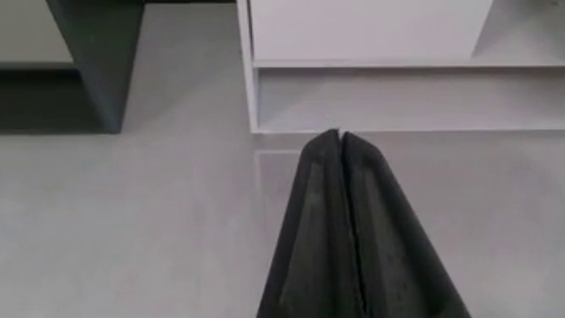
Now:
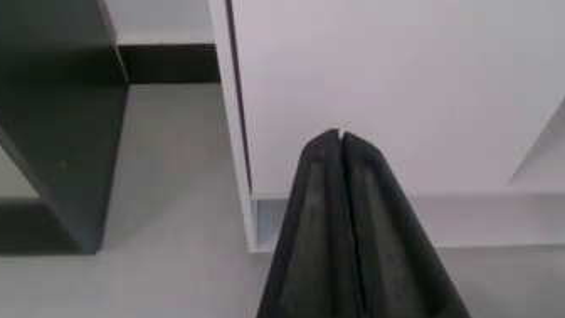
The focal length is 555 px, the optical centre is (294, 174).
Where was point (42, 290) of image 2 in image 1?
[71, 164]
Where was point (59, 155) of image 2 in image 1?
[91, 32]
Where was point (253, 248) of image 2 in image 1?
[254, 128]
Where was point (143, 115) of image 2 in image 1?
[158, 28]
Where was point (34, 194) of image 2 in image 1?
[71, 60]
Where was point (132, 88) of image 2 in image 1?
[147, 6]
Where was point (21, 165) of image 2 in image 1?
[62, 26]
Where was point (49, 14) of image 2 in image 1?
out of view
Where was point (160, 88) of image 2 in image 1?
[173, 7]
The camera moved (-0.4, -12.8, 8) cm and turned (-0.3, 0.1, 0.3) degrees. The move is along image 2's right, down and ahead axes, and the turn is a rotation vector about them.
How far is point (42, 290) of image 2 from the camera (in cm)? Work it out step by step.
Same point in image 1: (71, 164)
Lens distortion: small
Without the rotation = (71, 164) rotated by (0.3, -0.1, -0.3) degrees = (70, 162)
Shift in y = 162 - 290 = -128 px
Pixels from centre = 162 - 174 = -12 px
Depth = (focal length · move down - pixels from centre · move ahead) / shift = (555 · (-12.8) - (-12) · 8) / (-128) = (-7104 - (-96)) / (-128) = -7008 / (-128) = 54.8 cm
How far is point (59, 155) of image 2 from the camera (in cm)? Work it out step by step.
Same point in image 1: (91, 32)
Lens distortion: small
Without the rotation = (91, 32) rotated by (0.3, -0.1, -0.3) degrees = (89, 30)
Shift in y = 30 - 155 = -125 px
Pixels from centre = 30 - 174 = -144 px
Depth = (focal length · move down - pixels from centre · move ahead) / shift = (555 · (-12.8) - (-144) · 8) / (-125) = (-7104 - (-1152)) / (-125) = -5952 / (-125) = 47.6 cm
